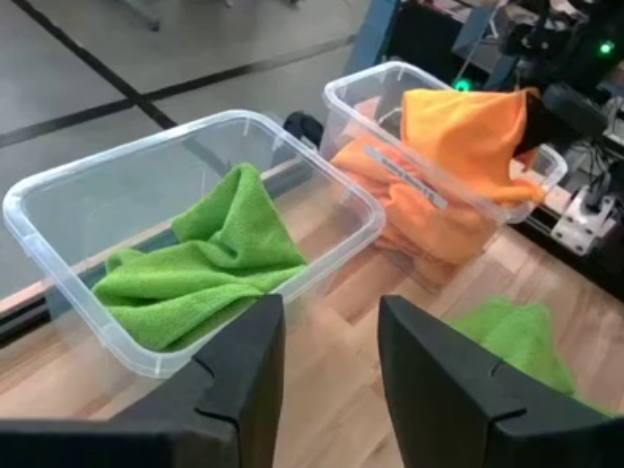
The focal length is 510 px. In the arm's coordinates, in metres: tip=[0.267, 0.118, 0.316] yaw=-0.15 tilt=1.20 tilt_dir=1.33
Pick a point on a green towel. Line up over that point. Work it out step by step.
Green towel: pixel (172, 290)
Where the gripper would land: below the picture
Offset right in the picture ~ -0.051 m
Offset up in the picture ~ 0.180 m
Picture right, in the arm's axes = (cos(yaw), sin(yaw)) = (cos(-0.15), sin(-0.15)) = (0.989, -0.149)
Picture up, in the arm's axes = (-sin(yaw), cos(yaw)) = (0.149, 0.989)
Move = offset right * picture right + offset up * picture up = -0.051 * (0.989, -0.149) + 0.180 * (0.149, 0.989) = (-0.024, 0.186) m
Target = tip + move = (0.267, 0.118) + (-0.024, 0.186) = (0.243, 0.304) m
Length of the move = sqrt((-0.024)**2 + 0.186**2) = 0.188 m
Lined up before the move (within 0.02 m)? 0.188 >= 0.02, so no
